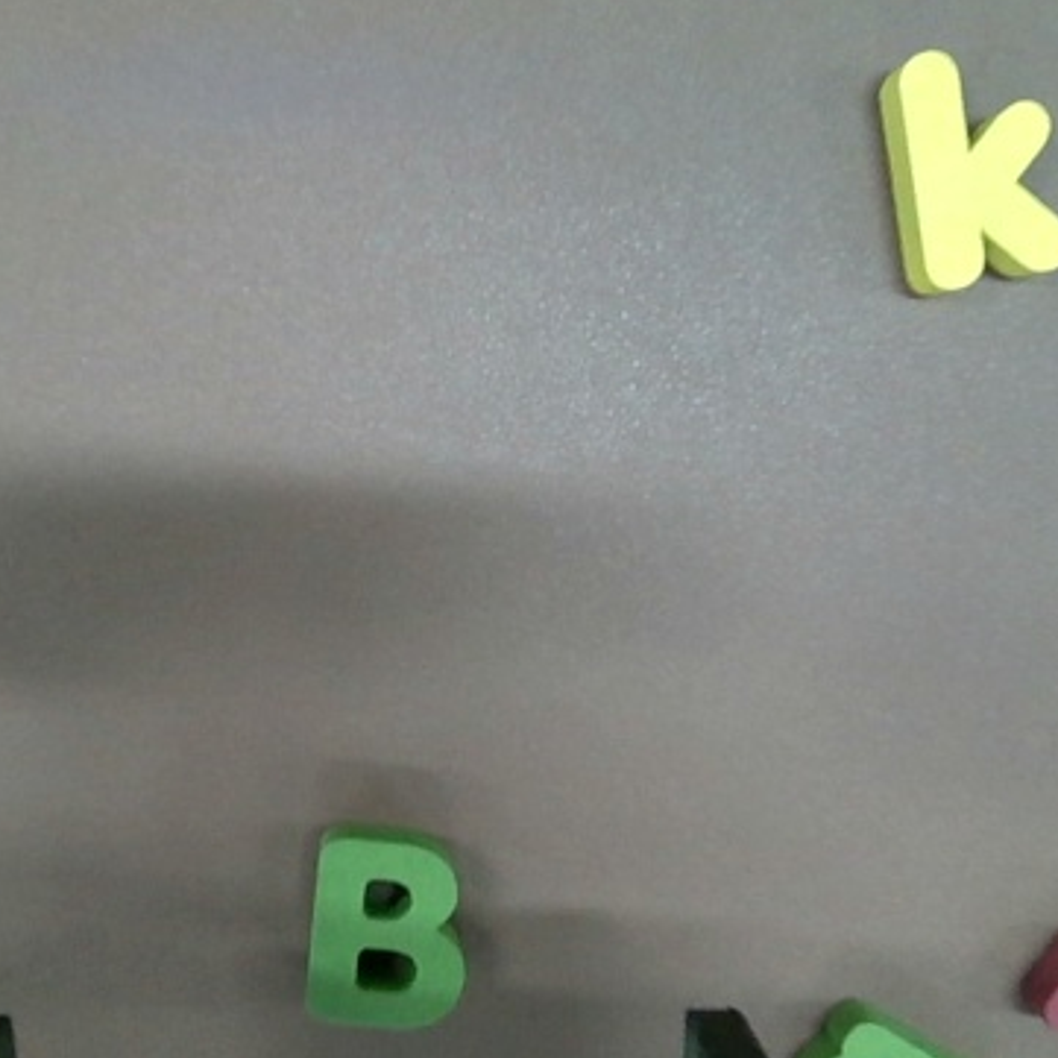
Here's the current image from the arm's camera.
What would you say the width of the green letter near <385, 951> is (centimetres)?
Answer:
2.1 centimetres
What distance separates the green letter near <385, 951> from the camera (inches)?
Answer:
7.3 inches
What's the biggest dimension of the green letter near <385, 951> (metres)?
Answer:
0.032 metres
